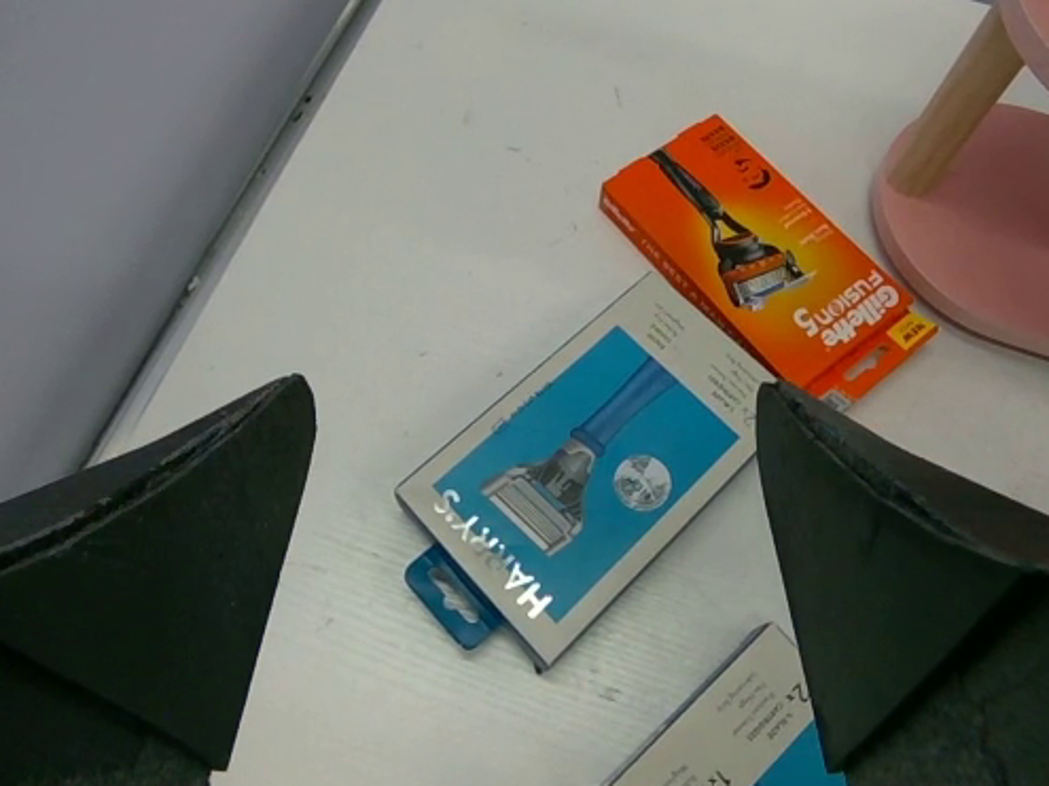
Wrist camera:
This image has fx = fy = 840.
[request] If only the left half of the picture were kept, would the orange pack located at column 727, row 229 be cropped out?
[reply] Yes
[request] To push the orange pack off the farther of the photo's left and right edges, which side of it do I poke, right or left?
[reply] Right
